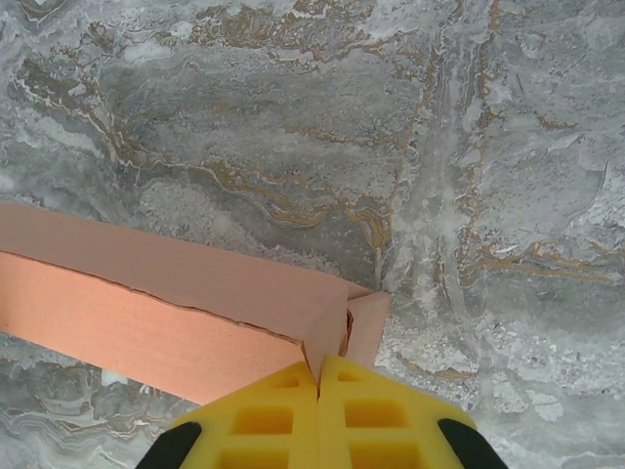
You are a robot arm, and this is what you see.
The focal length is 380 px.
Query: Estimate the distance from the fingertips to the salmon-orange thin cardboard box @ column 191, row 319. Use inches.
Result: Around 1.5 inches.
